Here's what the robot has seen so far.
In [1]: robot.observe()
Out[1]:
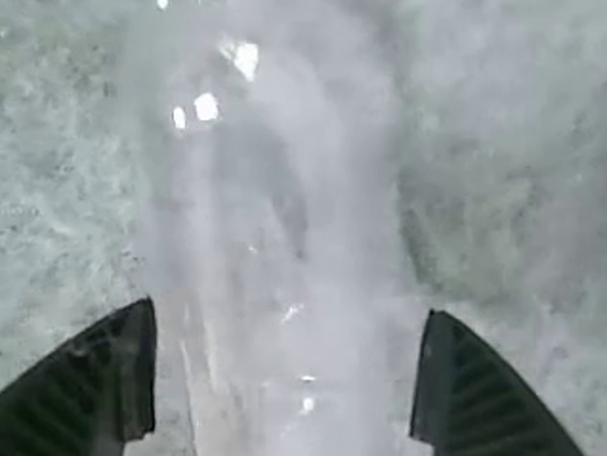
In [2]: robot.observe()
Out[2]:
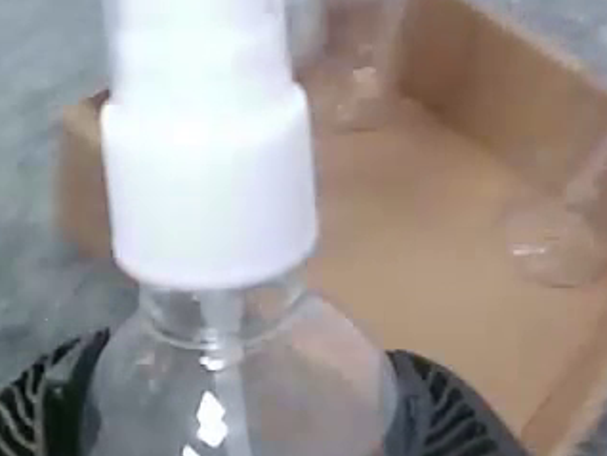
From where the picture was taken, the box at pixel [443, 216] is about 31.5 cm away.
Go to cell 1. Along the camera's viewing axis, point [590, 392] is 21.2 cm out.
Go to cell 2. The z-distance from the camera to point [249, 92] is 9.5 cm.
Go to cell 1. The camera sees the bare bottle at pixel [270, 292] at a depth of 19.3 cm.
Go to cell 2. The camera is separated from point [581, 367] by 26.7 cm.
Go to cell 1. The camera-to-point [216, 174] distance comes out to 17.8 cm.
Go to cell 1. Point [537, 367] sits 20.7 cm from the camera.
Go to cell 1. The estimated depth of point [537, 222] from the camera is 18.8 cm.
